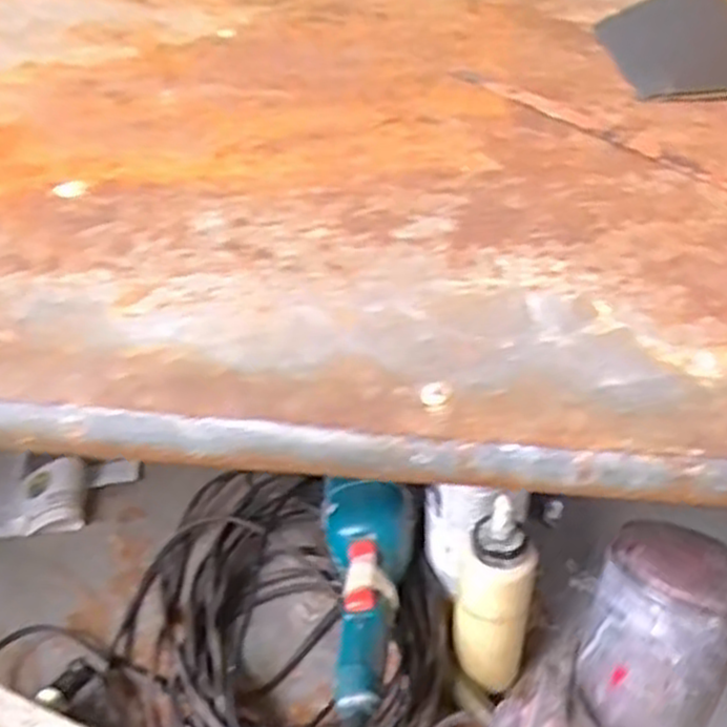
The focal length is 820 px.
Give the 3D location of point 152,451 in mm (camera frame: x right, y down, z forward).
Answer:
(-61, 25, 241)

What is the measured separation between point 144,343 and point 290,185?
11.3 cm

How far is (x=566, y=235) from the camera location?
29.4cm

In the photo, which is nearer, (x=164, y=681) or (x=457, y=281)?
(x=457, y=281)

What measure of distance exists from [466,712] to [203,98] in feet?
1.593

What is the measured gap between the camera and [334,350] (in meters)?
0.243

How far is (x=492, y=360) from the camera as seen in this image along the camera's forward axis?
23.8 centimetres

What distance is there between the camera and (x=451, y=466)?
22.9cm

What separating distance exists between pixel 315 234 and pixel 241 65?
0.190 m

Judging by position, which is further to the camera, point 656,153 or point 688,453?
point 656,153

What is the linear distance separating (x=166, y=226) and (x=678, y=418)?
0.192m

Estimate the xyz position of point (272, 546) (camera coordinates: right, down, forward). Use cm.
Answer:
(-8.4, 17.0, 76.6)

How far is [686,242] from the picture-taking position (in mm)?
290

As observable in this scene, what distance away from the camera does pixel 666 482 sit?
8.69 inches

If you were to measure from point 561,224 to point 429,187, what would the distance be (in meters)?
0.056

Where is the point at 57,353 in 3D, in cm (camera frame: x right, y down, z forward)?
(-9.1, -0.3, 24.5)

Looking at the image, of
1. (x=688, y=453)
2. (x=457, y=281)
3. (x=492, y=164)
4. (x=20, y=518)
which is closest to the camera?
(x=688, y=453)

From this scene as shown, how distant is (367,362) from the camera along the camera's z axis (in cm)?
23.8

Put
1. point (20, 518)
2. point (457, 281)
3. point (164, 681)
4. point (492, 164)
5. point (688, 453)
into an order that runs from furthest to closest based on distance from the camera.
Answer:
point (20, 518) → point (164, 681) → point (492, 164) → point (457, 281) → point (688, 453)

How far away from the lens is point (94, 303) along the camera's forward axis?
26.5cm

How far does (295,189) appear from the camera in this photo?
1.081ft

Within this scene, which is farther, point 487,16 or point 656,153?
point 487,16
